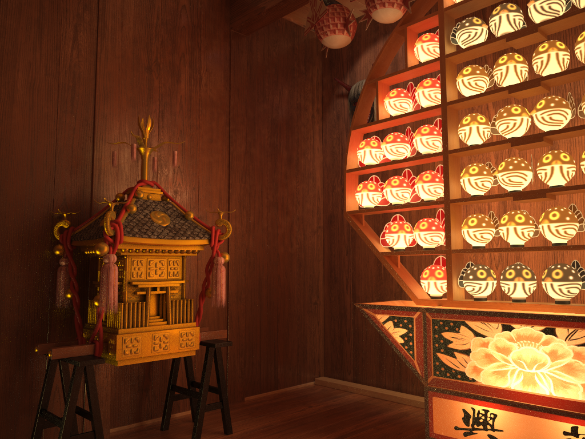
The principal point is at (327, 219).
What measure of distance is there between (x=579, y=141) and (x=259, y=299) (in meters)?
2.01

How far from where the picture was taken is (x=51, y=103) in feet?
7.84

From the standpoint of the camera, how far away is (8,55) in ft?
7.46

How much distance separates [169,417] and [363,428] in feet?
3.16

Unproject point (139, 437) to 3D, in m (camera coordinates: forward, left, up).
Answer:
(2.39, 0.89, -1.03)

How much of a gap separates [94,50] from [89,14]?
0.18 metres

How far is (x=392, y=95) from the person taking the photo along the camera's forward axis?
2.47 meters

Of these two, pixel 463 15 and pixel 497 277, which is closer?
pixel 463 15

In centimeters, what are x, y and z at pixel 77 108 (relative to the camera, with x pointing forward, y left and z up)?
(247, 122, 54)

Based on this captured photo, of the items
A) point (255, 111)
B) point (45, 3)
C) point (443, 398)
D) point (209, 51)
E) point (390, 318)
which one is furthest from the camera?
point (255, 111)

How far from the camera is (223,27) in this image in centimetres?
314

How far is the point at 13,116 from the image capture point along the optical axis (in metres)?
2.27

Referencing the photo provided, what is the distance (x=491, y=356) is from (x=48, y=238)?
6.58 ft

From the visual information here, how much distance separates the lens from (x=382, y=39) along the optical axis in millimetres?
3367

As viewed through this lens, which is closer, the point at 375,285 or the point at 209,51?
the point at 209,51

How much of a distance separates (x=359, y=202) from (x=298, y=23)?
1.69 meters

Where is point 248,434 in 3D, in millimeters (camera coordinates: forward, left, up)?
(2423, 379, -1029)

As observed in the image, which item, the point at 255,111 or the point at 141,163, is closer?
the point at 141,163

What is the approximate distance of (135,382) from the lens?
2578 mm

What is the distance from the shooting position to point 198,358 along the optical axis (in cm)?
285

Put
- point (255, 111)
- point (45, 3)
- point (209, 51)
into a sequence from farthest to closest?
1. point (255, 111)
2. point (209, 51)
3. point (45, 3)

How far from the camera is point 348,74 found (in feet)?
11.7

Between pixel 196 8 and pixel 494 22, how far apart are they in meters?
1.78
